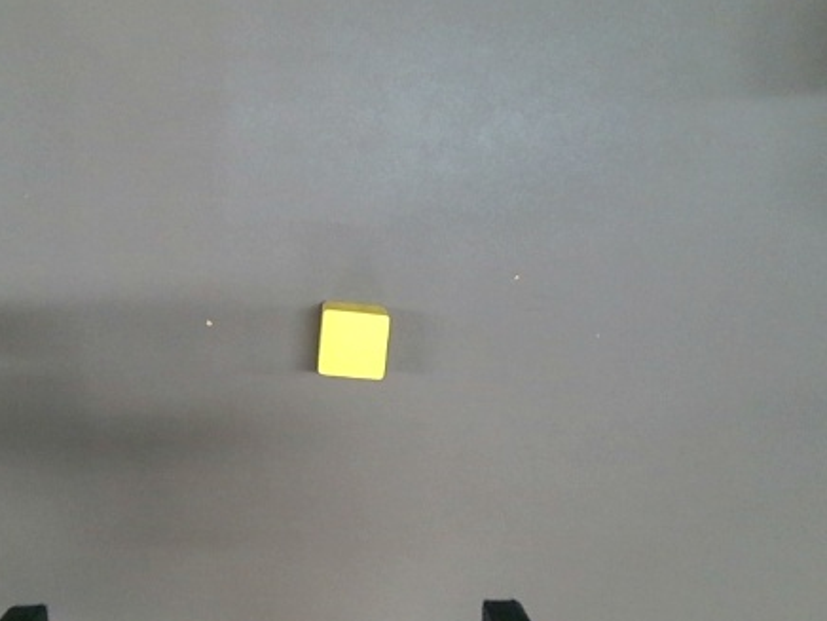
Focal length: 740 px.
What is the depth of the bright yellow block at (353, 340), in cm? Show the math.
Real size ≈ 5.5 cm
Endpoints: (350, 377), (357, 304)
Apparent size = √((357 − 350)² + (377 − 304)²) = 73 px
Distance from the camera = focal length × real size / apparent size = 740 × 5.5 / 73 = 55.8 cm
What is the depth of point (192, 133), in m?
0.56
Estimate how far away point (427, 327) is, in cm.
58.7
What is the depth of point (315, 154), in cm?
56.0
